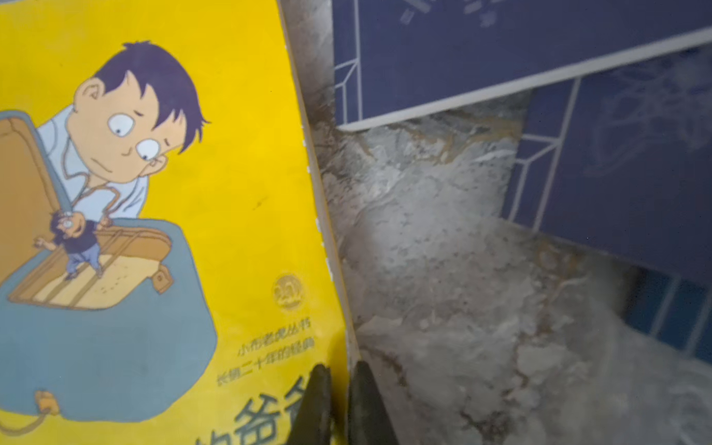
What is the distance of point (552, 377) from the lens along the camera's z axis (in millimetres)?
95

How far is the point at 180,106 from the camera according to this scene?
0.362 feet

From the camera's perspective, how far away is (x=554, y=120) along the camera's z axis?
8.1 cm

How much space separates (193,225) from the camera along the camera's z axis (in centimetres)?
10.7

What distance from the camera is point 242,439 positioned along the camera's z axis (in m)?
0.097

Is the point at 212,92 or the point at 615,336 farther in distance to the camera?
the point at 212,92

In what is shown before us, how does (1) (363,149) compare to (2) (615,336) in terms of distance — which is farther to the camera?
(1) (363,149)

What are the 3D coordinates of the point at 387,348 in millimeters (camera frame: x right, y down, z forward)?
(9, 36, 113)

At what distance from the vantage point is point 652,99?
0.230 feet

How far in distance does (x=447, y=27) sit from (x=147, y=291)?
0.111 meters

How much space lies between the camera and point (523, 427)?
0.098m

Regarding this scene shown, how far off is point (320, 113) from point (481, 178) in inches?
2.34

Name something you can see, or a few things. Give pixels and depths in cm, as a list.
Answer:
- yellow cartoon book (82, 148): 11.1 cm

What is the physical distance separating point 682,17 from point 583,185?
33 mm

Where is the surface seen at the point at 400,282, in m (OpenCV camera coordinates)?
(0.013, 0.017, 0.111)

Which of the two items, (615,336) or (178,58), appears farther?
(178,58)

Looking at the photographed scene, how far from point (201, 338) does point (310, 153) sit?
5.9cm

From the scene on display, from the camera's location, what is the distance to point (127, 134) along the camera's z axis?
0.364 ft
